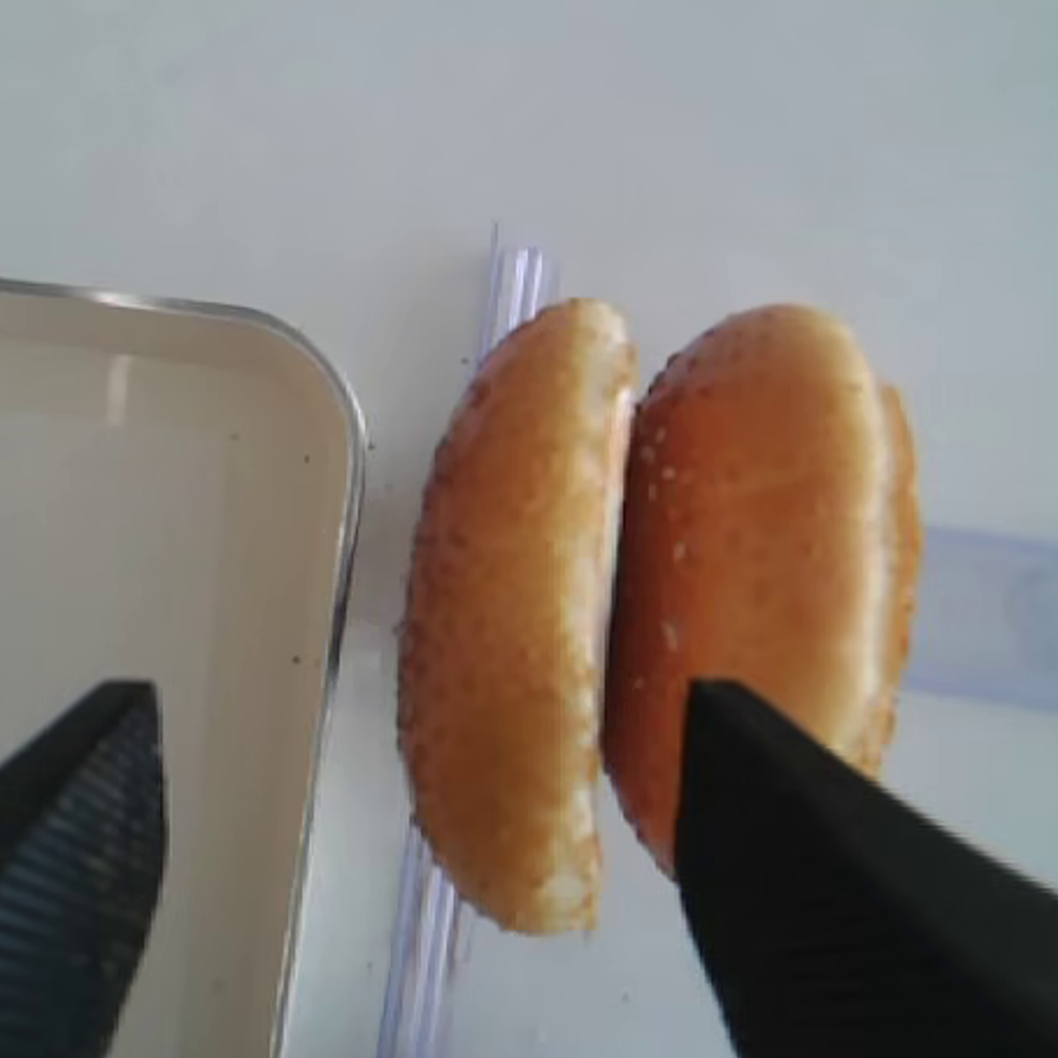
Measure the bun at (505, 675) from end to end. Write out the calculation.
Physical size ~ 7.8 cm
Edge pixels: (488, 911), (532, 320)
Size in the image = sqrt((532 - 488)**2 + (911 - 320)**2) = 593 px
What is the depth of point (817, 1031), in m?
0.086
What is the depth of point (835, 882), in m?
0.083
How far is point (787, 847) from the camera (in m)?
0.092
